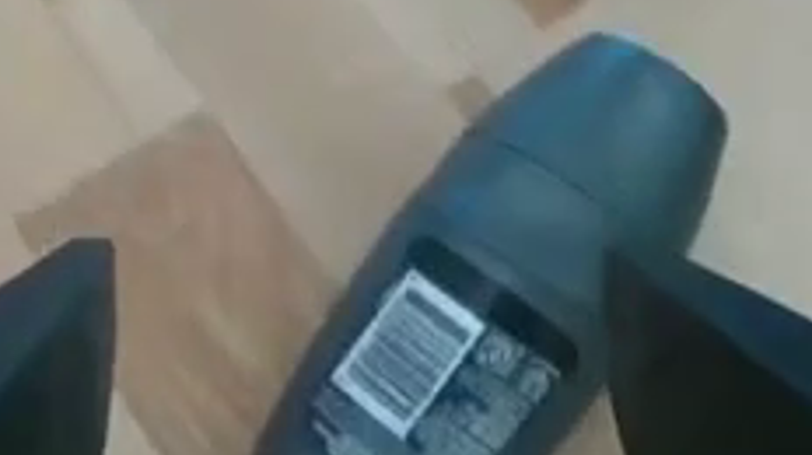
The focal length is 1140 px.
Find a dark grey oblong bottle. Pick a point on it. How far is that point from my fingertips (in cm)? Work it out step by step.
Where the fingertips would meet: at (378, 279), depth ≈ 11.0 cm
Dark grey oblong bottle: at (449, 379), depth ≈ 17.9 cm
Ahead = object depth - fingertip depth = 17.9 - 11.0 = 6.9 cm
Right of the fingertips ≈ 1.8 cm
Down from the fingertips ≈ 2.8 cm
Distance = √(ahead² + right² + down²) = √(6.9² + 1.8² + 2.8²) = 7.7 cm
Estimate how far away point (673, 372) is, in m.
0.090
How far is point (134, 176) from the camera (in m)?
0.234
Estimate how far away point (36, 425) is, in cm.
7.7
